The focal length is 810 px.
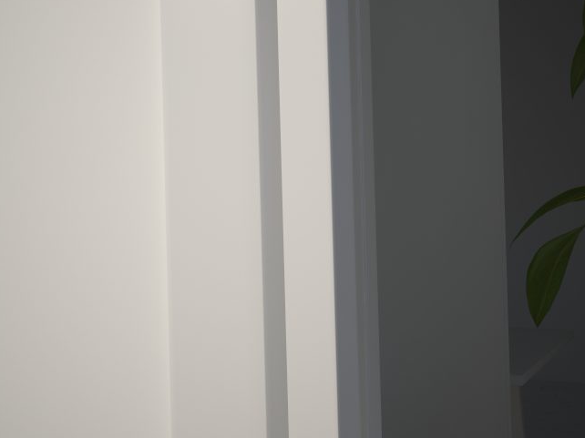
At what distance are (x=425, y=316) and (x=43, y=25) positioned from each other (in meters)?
0.43

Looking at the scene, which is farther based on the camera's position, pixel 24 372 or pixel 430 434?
pixel 430 434

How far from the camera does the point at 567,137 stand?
5.06 meters

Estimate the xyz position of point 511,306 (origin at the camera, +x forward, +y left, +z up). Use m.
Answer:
(5.22, -1.39, -0.56)

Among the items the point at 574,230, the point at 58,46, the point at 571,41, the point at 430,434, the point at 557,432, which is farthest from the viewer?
the point at 571,41

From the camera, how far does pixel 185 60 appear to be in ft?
0.97

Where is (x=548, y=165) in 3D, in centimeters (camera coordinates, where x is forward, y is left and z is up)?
(511, -159, 34)

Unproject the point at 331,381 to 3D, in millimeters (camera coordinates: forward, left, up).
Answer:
(270, -13, -54)

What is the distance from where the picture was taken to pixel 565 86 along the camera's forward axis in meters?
5.06

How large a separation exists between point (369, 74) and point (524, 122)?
16.8 ft

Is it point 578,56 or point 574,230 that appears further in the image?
point 578,56

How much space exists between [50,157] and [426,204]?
16.3 inches

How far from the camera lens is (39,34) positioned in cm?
34

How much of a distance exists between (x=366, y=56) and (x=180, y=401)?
14cm

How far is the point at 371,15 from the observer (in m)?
0.58

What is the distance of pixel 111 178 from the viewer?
32cm

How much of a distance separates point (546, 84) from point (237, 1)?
5.14m

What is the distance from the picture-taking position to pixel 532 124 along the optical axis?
5147 millimetres

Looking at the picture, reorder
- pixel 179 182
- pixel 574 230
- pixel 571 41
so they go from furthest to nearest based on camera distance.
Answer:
pixel 571 41 → pixel 574 230 → pixel 179 182

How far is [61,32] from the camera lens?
33 centimetres

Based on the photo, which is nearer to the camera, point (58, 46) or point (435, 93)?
point (58, 46)

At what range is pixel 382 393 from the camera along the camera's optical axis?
58 centimetres

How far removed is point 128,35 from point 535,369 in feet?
6.16
